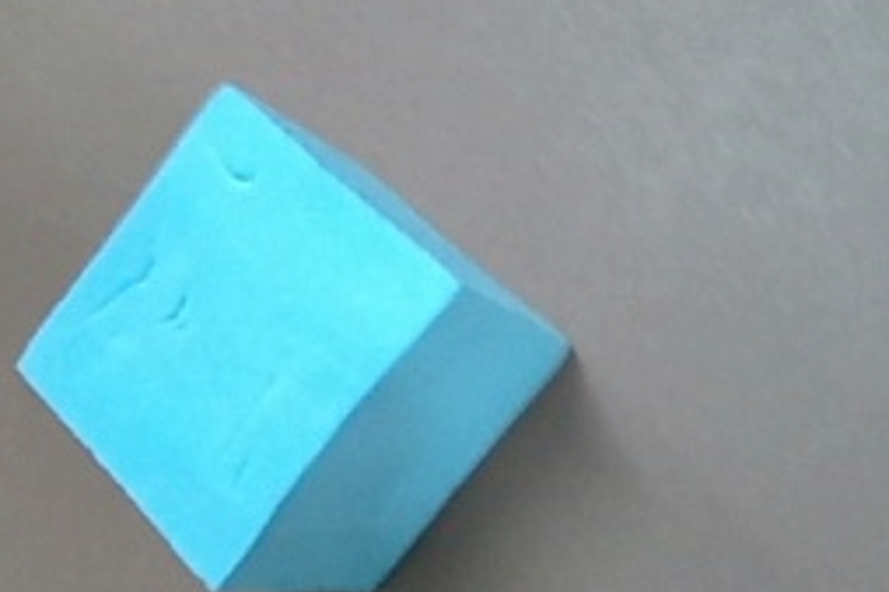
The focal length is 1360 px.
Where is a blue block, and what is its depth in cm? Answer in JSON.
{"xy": [274, 355], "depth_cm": 22.1}
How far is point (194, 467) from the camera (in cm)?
22.4
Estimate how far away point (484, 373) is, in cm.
23.7
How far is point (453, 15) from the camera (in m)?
0.29
